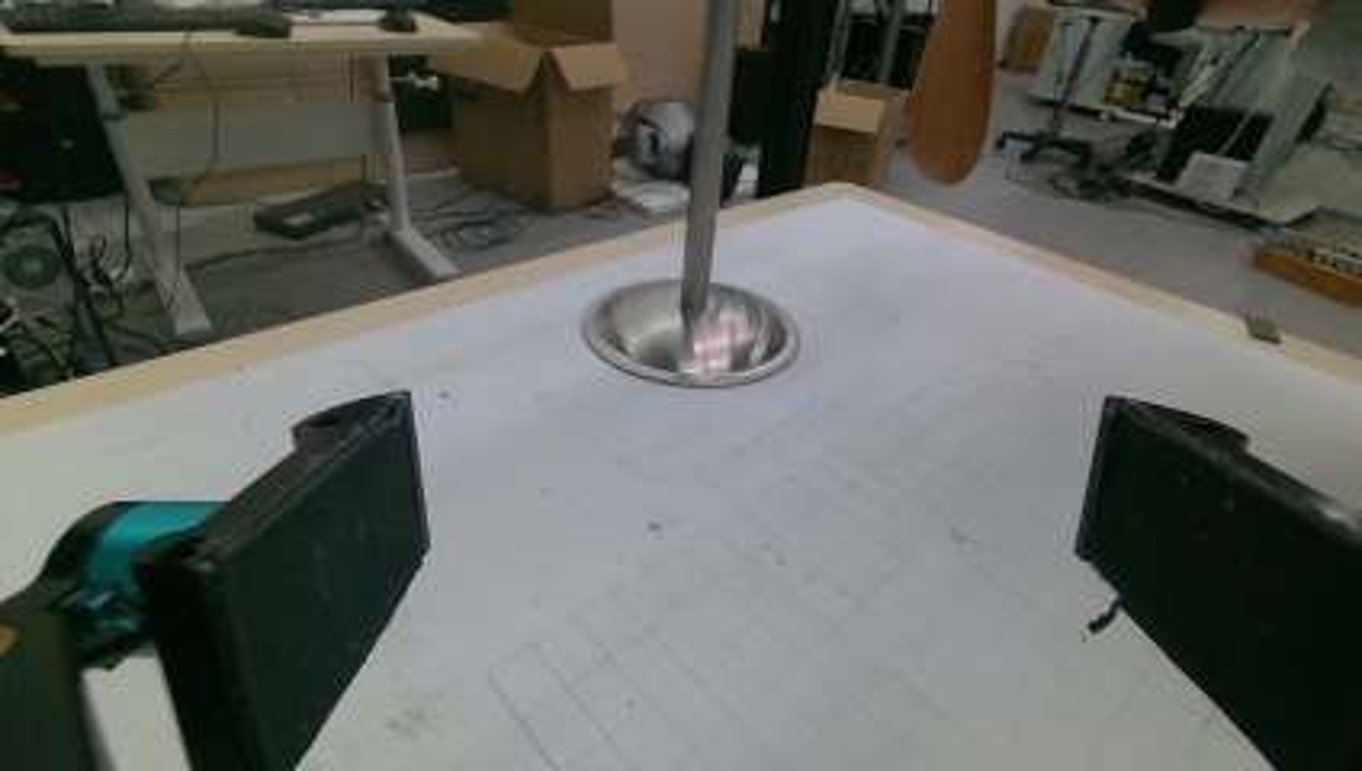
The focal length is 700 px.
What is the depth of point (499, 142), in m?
2.437
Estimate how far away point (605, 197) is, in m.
2.579
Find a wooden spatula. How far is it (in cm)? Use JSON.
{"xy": [952, 81], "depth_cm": 35.7}
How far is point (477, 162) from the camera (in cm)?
255.5
